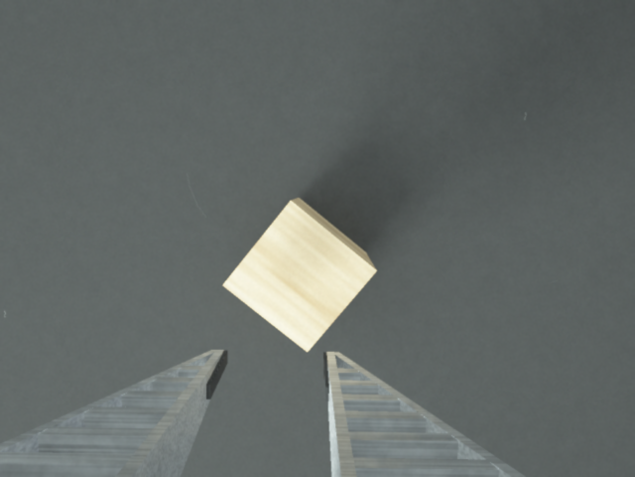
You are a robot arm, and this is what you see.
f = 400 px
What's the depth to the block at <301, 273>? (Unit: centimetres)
The block at <301, 273> has a depth from the camera of 13.7 centimetres.
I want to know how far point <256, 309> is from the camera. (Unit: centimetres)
The distance between the lens and point <256, 309> is 13.9 centimetres.
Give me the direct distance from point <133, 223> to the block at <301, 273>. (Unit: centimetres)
The estimated distance from the block at <301, 273> to point <133, 223> is 8.7 centimetres.
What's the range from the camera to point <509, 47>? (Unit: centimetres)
The z-distance from the camera to point <509, 47> is 16.2 centimetres.
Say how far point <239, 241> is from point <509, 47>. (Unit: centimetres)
A string stretched from point <239, 241> to point <509, 47> would measure 13.9 centimetres.
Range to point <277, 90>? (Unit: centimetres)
Seen from the camera, point <277, 90> lies at a depth of 16.6 centimetres.
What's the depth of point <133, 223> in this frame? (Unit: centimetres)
The depth of point <133, 223> is 17.5 centimetres.
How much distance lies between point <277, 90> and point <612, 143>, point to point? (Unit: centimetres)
From point <277, 90> to point <612, 143> it is 14.2 centimetres.
